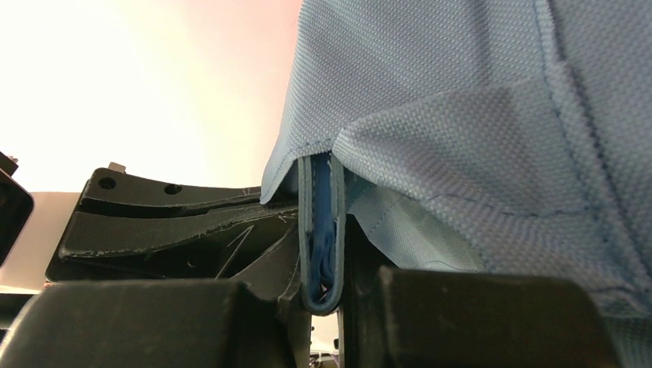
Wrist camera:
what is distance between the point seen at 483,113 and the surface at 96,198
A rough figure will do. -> About 0.18 metres apart.
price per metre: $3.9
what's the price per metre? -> $3.9
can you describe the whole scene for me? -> a piece of light blue woven fabric with stitched seams fills the right side of the view, and a folded blue strip hangs from its edge near the middle. black gripper parts are along the bottom and a black mechanical part sticks out on the left. the background at the upper left is a bright, pale surface.
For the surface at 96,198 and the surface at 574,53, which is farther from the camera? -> The surface at 96,198, by depth.
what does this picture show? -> a close-up of light blue stitched fabric right by a black gripper, with a pale bright background.
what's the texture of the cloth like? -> a fine woven texture
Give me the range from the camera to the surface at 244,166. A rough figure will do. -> Estimated at 0.73 metres.
